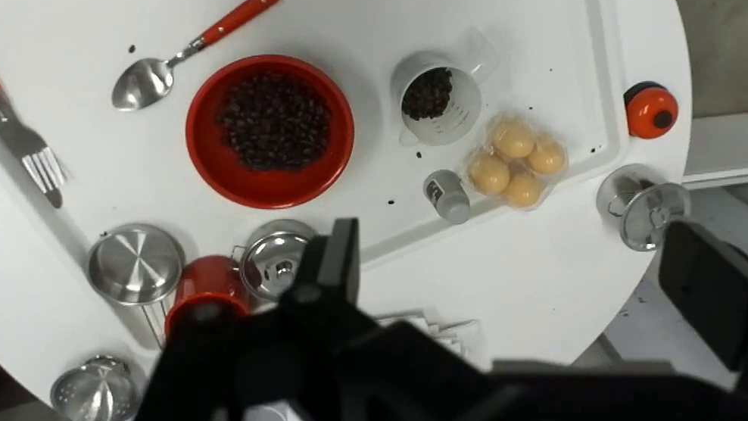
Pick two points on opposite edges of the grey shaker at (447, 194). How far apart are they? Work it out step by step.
Actual size ≈ 7.1 cm
Endpoints: (433, 173), (465, 220)
Size in the image = √((465 − 433)² + (220 − 173)²) = 57 px
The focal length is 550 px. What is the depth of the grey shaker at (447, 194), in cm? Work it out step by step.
Depth = focal length × actual size / size in the image = 550 × 7.1 / 57 = 68.5 cm
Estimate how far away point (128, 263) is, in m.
0.639
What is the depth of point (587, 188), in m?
0.738
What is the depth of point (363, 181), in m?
0.661
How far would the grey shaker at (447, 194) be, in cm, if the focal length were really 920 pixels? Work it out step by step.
Depth = focal length × actual size / size in the image = 920 × 7.1 / 57 = 114.6 cm
